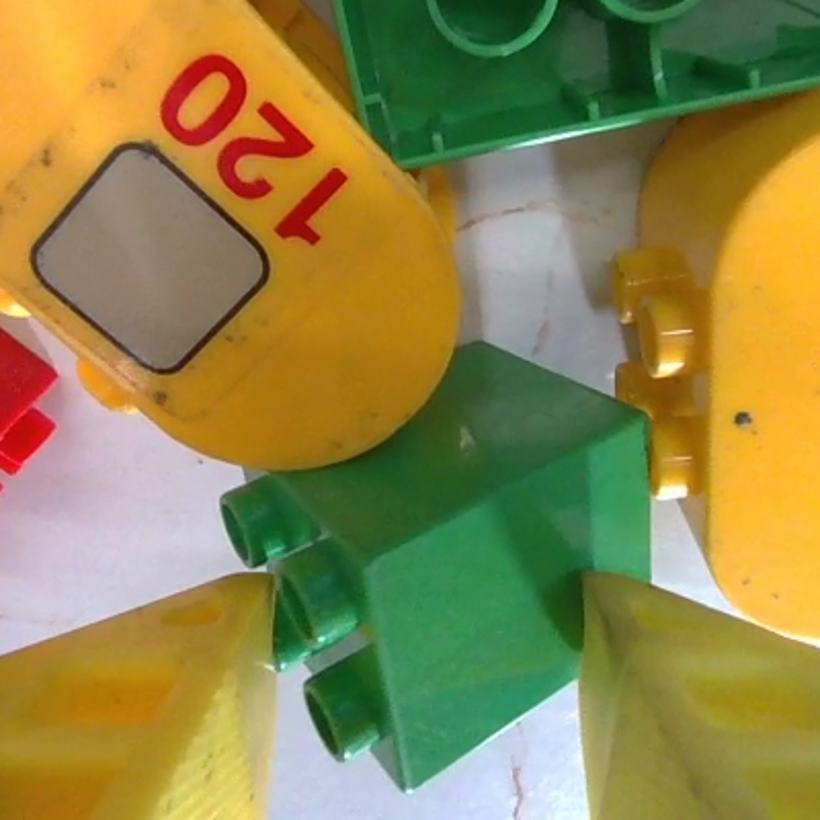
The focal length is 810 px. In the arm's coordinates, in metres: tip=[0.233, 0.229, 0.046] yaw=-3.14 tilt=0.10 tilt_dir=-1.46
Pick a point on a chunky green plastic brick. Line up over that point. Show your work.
Chunky green plastic brick: at (433, 554)
Where the gripper would land: (430, 616)
Offset right in the picture ≈ 0.000 m
Offset up in the picture ≈ 0.015 m
Picture right, in the arm's axes = (cos(yaw), sin(yaw)) = (cos(-3.14), sin(-3.14)) = (-1.000, -0.002)
Picture up, in the arm's axes = (-sin(yaw), cos(yaw)) = (0.002, -1.000)
Move = offset right * picture right + offset up * picture up = 0.000 * (-1.000, -0.002) + 0.015 * (0.002, -1.000) = (0.000, -0.015) m
Goal = tip + move = (0.233, 0.229) + (0.000, -0.015) = (0.233, 0.214) m
Distance to move = sqrt(0.000^2 + (-0.015)^2) = 0.015 m
Lined up to begin with (within 0.02 m)? 0.015 < 0.02, so yes
